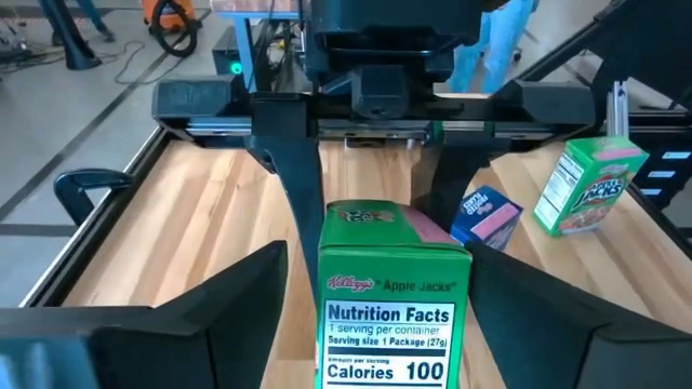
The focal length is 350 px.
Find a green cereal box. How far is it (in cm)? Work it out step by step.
Position in the image: (601, 161)
Endpoints: (547, 231), (617, 136)
Apparent size = √((617 - 547)² + (231 - 136)²) = 118 px
Real size ≈ 13.5 cm
Depth = focal length · real size / apparent size = 350 · 13.5 / 118 = 40.0 cm
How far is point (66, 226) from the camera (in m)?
1.62
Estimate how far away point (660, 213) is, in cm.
48.1
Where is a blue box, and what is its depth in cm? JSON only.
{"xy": [487, 219], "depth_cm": 30.1}
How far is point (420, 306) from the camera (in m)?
0.10
